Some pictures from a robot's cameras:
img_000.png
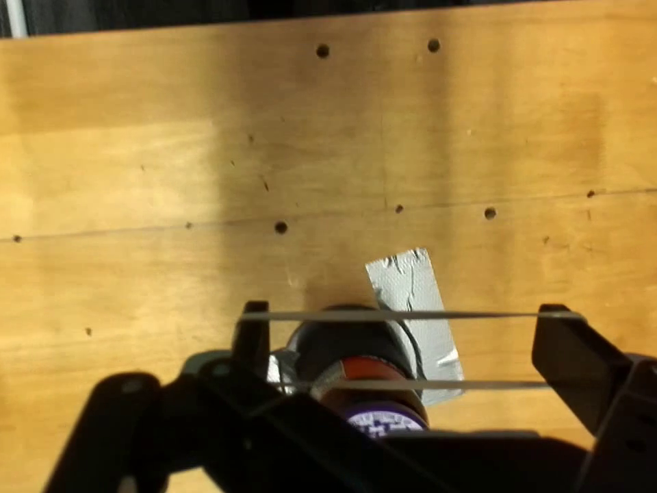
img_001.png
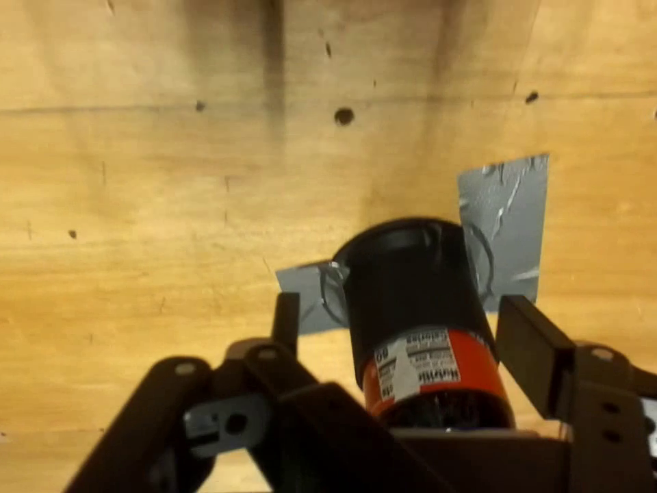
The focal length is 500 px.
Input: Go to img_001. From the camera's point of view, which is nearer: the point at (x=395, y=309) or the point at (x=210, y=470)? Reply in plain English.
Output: The nearer one is the point at (x=210, y=470).
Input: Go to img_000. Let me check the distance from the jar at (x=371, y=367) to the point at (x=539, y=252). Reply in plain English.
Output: approx 174 millimeters
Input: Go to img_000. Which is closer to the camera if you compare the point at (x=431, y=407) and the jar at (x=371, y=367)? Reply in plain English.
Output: The jar at (x=371, y=367) is nearer.
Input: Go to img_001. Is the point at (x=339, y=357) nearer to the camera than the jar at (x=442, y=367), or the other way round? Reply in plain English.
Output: That would be the jar at (x=442, y=367).
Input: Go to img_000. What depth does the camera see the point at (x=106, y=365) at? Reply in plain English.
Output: 386 millimeters.
